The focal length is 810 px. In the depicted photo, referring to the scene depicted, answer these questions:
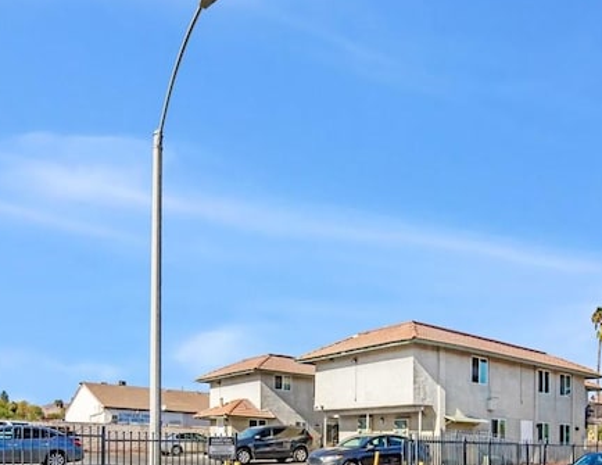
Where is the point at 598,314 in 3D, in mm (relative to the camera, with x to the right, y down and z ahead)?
(24282, 6689, 64340)

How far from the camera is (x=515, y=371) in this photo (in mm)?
39777

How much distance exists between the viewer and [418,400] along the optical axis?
3476 centimetres

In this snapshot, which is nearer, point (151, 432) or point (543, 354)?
point (151, 432)

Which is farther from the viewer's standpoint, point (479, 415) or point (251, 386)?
point (251, 386)

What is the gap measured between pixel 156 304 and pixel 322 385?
26.6 metres

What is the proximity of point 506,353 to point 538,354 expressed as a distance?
17.9 feet

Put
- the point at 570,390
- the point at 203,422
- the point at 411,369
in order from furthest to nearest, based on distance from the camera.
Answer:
1. the point at 203,422
2. the point at 570,390
3. the point at 411,369

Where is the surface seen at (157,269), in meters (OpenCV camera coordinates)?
(-2.88, 0.76, 16.47)

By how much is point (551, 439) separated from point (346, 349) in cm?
1207

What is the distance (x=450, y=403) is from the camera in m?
35.8

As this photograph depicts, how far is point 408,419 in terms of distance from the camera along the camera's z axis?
3596 cm

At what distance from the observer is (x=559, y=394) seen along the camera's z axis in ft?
140

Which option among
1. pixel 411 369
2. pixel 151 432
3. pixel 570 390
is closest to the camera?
pixel 151 432

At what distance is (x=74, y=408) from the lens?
74608mm

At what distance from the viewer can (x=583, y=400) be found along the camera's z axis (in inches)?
1742

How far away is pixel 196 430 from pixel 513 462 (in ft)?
72.7

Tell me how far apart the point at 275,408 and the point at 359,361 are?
9995 mm

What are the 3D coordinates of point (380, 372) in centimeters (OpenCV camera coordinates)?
(370, 652, 3718)

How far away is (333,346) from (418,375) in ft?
26.3

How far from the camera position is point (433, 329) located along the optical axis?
38627mm

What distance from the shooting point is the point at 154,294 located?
16.4 m

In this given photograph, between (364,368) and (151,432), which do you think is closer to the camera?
(151,432)
